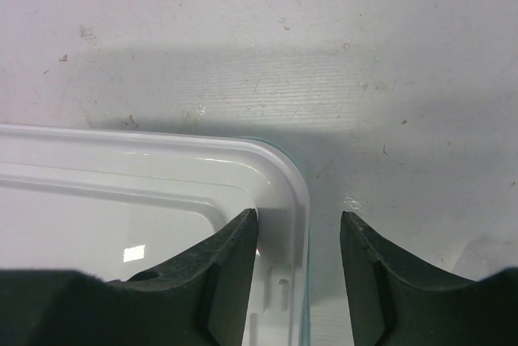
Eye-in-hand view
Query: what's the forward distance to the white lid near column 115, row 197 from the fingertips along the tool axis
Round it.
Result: Approx. 2 centimeters.
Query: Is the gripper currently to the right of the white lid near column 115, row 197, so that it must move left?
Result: Yes
